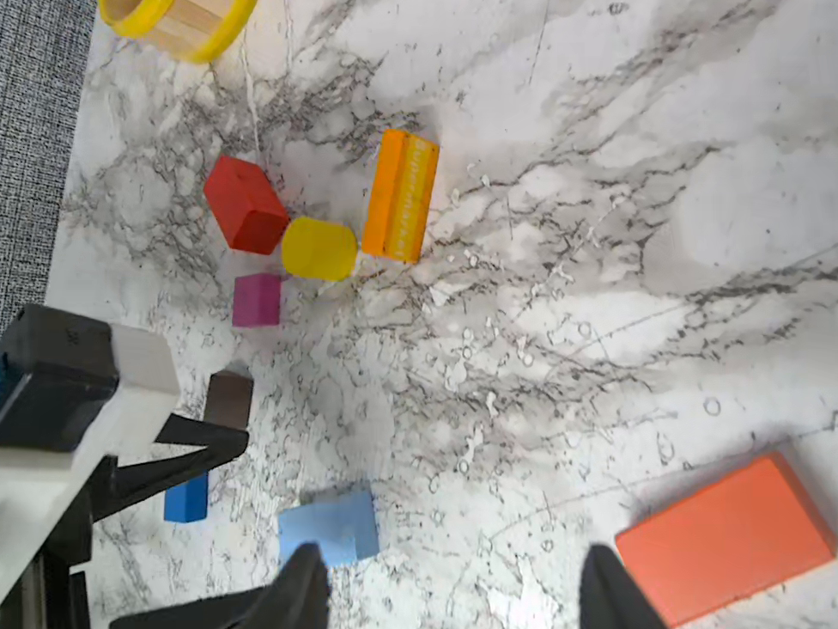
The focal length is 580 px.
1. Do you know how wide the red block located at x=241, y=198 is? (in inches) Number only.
1.5
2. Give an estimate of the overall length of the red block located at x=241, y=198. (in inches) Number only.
2.6
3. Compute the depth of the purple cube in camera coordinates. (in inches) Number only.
14.0
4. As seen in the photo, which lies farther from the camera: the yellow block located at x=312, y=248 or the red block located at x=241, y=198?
red block
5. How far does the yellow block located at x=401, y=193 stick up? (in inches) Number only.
1.1
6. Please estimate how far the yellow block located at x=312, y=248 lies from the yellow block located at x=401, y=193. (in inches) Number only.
2.3
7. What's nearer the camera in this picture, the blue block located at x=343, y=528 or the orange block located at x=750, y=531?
orange block
